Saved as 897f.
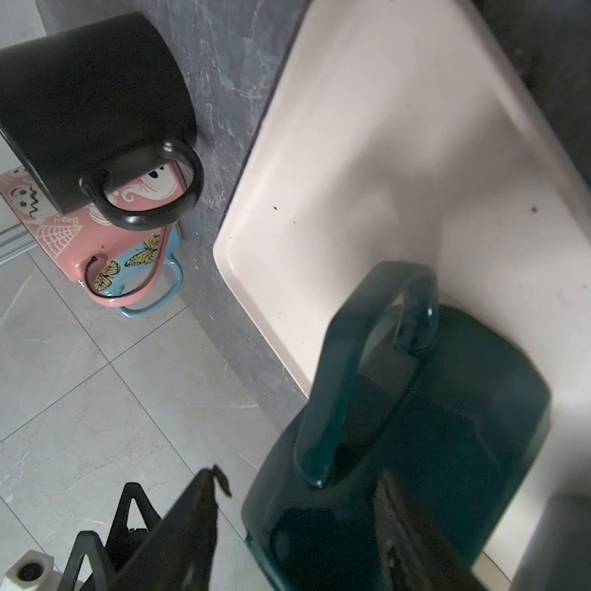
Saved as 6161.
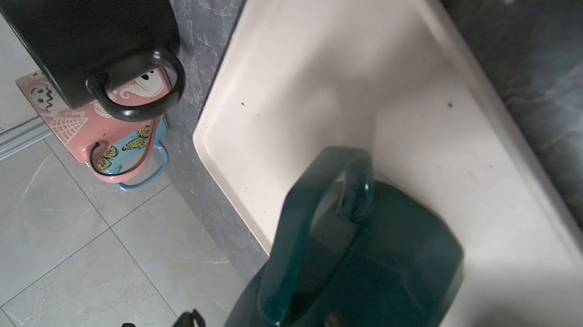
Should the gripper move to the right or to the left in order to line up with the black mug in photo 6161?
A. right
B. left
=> B
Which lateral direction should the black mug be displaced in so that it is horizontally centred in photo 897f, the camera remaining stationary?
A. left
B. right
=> B
